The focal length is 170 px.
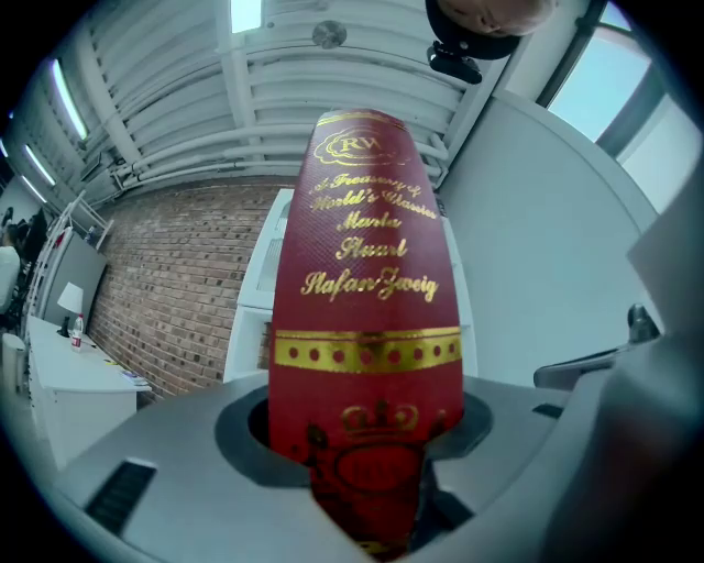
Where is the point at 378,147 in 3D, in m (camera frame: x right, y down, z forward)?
(0.014, -0.071, 0.073)

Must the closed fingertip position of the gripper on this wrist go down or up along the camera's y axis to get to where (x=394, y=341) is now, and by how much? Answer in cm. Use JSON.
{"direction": "up", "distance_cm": 3.4}

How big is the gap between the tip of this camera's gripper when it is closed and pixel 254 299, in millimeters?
582

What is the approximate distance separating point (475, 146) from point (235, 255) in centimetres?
197.9

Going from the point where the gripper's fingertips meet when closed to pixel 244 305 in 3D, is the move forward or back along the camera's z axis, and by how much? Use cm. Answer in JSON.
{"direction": "forward", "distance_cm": 43.9}

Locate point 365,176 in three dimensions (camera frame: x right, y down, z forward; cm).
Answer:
(0.6, -4.7, 6.7)

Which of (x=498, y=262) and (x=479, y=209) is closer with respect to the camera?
(x=498, y=262)

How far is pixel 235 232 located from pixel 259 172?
0.743 metres

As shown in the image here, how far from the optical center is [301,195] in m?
0.071

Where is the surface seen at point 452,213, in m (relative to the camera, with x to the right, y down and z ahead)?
(0.890, -0.600, 1.284)

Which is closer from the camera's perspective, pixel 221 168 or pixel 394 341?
pixel 394 341

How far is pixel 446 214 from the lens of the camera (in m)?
1.363

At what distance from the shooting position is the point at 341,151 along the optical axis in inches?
2.88

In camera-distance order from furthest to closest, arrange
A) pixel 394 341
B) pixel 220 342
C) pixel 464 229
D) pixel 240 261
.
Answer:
1. pixel 464 229
2. pixel 240 261
3. pixel 220 342
4. pixel 394 341

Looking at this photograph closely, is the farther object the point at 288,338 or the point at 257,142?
the point at 257,142

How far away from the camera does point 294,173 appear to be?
4.345 feet

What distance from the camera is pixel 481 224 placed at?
3.165 feet

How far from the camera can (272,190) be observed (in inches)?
48.37

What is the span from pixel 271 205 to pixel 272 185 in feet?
0.905

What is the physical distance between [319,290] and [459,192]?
1.648 meters

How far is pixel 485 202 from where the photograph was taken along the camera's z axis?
2.987 feet

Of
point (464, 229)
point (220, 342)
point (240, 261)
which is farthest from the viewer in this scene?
point (464, 229)

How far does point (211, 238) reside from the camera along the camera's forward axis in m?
0.989

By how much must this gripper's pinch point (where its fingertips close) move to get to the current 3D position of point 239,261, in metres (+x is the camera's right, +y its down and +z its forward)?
(-0.740, -0.184, 0.840)

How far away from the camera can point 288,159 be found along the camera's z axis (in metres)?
1.231

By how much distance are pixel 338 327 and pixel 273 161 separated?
66.62 inches

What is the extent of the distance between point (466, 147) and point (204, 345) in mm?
2388
